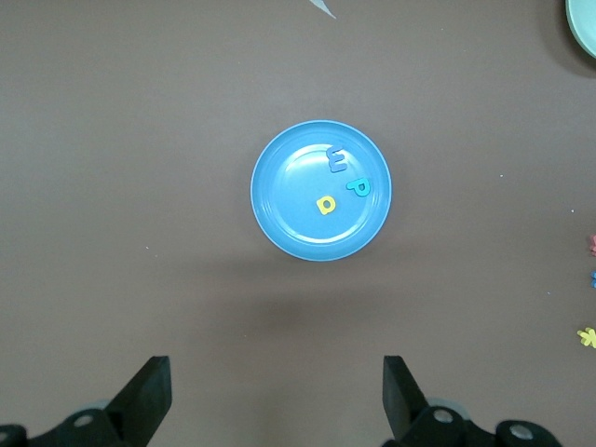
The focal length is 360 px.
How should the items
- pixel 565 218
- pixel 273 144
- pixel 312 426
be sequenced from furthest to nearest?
pixel 312 426 → pixel 565 218 → pixel 273 144

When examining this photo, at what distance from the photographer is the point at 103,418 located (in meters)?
0.10

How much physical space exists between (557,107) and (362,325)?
16.72 inches

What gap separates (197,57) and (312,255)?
32.5 cm

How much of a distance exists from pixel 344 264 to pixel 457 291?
18.0 cm

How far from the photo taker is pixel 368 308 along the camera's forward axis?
0.56 meters

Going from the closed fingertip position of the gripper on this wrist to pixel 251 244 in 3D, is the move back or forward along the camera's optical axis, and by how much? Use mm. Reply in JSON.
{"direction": "forward", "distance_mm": 378}

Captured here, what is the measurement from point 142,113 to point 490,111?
499 millimetres

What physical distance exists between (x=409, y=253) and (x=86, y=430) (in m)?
0.50

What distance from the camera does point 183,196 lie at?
20.99 inches

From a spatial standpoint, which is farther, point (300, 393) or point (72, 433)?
point (300, 393)

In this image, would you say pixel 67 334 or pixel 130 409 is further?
pixel 67 334

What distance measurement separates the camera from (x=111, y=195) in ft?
1.75

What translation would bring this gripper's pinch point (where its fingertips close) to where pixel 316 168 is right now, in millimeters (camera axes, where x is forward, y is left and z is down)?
(355, -32, -148)

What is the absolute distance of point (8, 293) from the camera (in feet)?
1.82

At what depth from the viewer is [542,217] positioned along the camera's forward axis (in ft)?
1.75

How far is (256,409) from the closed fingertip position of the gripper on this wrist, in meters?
0.48

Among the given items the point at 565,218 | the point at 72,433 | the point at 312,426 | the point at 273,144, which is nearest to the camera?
the point at 72,433

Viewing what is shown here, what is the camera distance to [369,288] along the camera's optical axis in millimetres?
550

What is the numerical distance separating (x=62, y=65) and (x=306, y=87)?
1.143ft

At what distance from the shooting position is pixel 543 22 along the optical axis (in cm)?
49.6

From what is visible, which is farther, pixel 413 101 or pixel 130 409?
pixel 413 101

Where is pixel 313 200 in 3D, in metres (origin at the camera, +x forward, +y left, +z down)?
(0.525, -0.018, -0.039)

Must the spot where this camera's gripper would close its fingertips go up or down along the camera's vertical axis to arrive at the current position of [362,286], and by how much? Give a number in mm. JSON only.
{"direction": "down", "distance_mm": 27}

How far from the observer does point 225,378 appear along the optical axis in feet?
1.88

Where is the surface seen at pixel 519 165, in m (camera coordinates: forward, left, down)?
(0.524, -0.319, -0.091)

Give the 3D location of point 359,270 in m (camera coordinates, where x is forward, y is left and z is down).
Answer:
(0.547, -0.089, 0.065)
